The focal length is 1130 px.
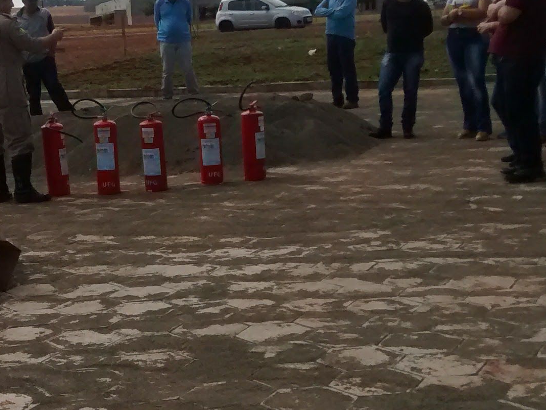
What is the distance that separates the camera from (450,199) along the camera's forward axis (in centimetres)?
859

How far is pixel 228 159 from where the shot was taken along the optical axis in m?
10.9

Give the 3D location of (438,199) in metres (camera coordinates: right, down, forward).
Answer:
(1.24, -0.04, 8.59)

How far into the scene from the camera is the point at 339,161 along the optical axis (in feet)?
36.1

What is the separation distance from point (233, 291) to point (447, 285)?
113 centimetres

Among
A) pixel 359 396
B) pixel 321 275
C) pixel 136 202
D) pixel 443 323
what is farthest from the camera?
pixel 136 202

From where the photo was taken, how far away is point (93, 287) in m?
6.27

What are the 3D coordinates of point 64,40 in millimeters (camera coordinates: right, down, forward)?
(-8762, -6903, 46842)

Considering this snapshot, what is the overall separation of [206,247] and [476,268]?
5.85ft

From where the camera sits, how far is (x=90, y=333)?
5.34 meters

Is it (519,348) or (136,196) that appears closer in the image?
(519,348)

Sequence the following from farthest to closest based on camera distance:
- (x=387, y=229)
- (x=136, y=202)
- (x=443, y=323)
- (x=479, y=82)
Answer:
(x=479, y=82) → (x=136, y=202) → (x=387, y=229) → (x=443, y=323)

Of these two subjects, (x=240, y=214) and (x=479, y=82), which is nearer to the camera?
(x=240, y=214)

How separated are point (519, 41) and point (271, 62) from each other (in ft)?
57.1

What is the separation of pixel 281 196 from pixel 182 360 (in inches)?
172

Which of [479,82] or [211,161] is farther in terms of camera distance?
[479,82]

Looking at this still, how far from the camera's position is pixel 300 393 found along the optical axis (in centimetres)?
442

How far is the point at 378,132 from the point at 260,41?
2208cm

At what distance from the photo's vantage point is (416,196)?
28.8ft

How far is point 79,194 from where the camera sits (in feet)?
32.1

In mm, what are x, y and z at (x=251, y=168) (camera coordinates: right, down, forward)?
(-191, -322, 9957)

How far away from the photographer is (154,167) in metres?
9.55

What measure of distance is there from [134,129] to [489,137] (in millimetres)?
3672
